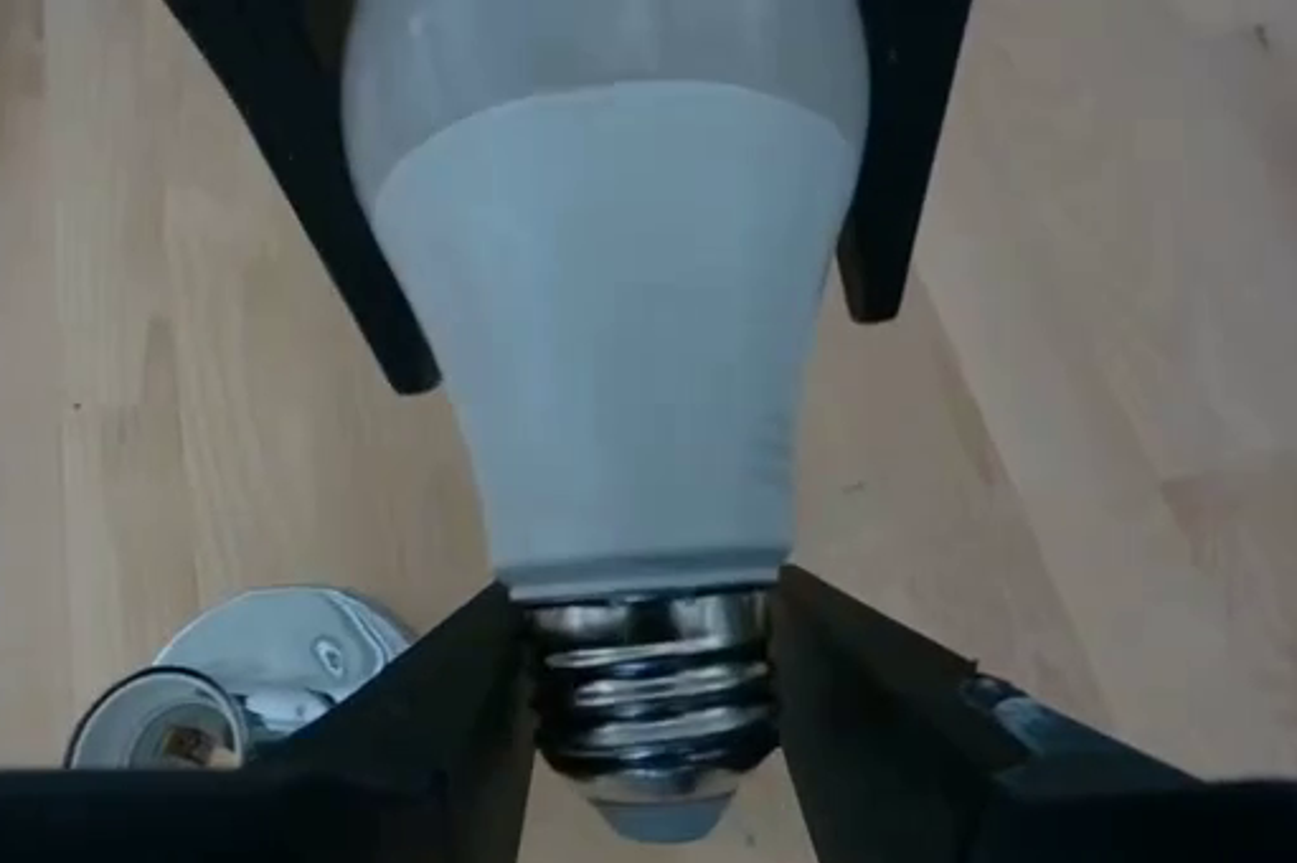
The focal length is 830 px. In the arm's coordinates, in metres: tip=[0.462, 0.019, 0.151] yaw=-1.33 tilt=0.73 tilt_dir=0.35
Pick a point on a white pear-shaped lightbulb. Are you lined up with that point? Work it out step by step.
White pear-shaped lightbulb: at (612, 379)
Spot straight below the gripper: (656, 606)
Offset right in the image ≈ -0.003 m
Offset up in the image ≈ 0.016 m
Image right, in the arm's axes = (cos(yaw), sin(yaw)) = (cos(-1.33), sin(-1.33)) = (0.238, -0.971)
Image up, in the arm's axes = (-sin(yaw), cos(yaw)) = (0.971, 0.238)
Move = offset right × image right + offset up × image up = -0.003 × (0.238, -0.971) + 0.016 × (0.971, 0.238) = (0.015, 0.007) m
New position = tip + move = (0.462, 0.019) + (0.015, 0.007) = (0.477, 0.026) m
Length of the move = √(0.015² + 0.007²) = 0.017 m
Lined up (within 0.02 m)? 0.017 < 0.02, so yes
